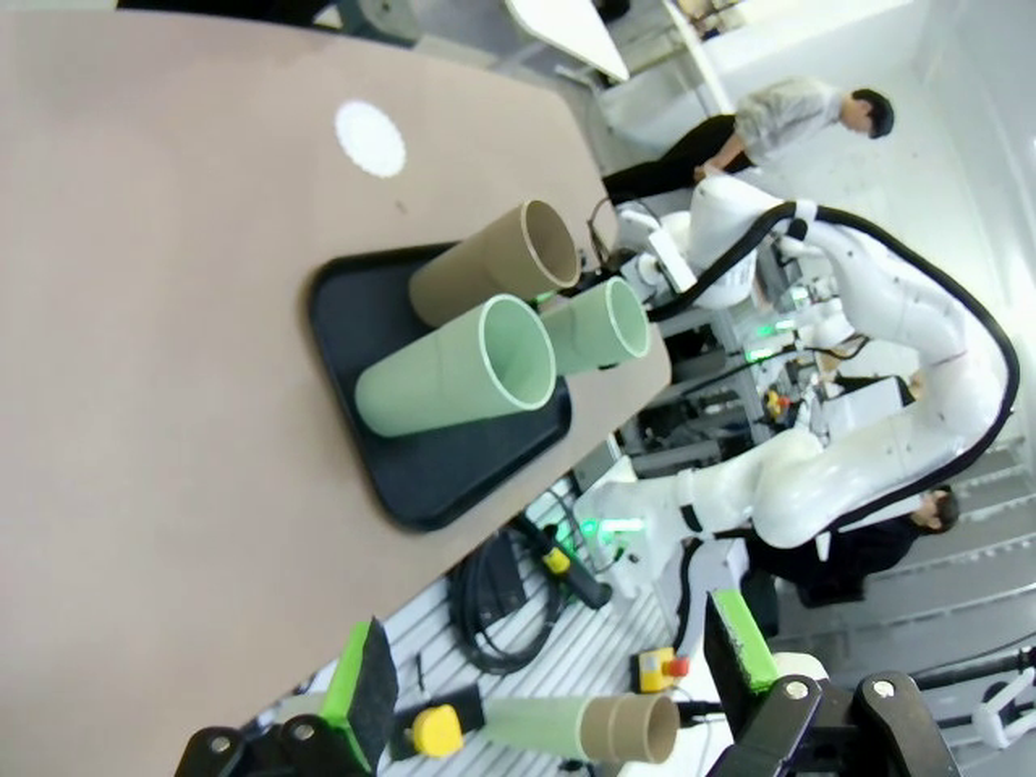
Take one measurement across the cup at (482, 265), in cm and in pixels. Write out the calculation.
Actual size ~ 16.5 cm
Edges: (410, 290), (570, 237)
Apparent size = sqrt((570 - 410)**2 + (290 - 237)**2) = 169 px
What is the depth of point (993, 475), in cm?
311.9
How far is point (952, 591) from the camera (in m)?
2.82
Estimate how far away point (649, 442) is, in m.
2.77
